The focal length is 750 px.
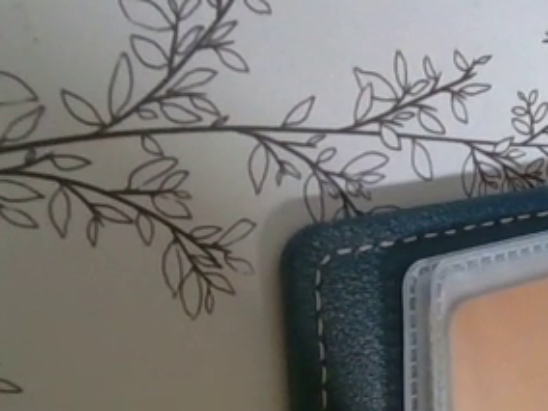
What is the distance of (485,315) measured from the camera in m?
0.089

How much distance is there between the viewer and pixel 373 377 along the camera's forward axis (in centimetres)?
8.5

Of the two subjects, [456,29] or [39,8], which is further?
[456,29]

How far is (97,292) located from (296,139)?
2.6 centimetres

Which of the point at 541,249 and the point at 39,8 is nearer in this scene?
the point at 39,8

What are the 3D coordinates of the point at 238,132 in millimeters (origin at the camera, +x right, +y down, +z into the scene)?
(-3, -8, 81)

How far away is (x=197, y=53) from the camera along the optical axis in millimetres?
78

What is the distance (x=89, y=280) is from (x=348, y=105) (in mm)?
34

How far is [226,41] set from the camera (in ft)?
0.258

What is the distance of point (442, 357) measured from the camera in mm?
87

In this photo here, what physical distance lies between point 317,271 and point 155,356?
1.9 centimetres

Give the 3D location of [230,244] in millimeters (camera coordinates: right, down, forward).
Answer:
(-4, 4, 82)

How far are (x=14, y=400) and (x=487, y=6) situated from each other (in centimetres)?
7.0

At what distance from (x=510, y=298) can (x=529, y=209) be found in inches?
0.50

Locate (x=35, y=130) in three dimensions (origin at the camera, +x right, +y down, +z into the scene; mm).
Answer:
(-21, -7, 72)

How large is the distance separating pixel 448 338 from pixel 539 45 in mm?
41

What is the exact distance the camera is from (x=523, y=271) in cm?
9.1

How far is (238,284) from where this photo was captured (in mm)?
83

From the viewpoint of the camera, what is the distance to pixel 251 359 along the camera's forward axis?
85mm

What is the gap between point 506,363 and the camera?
9.1cm
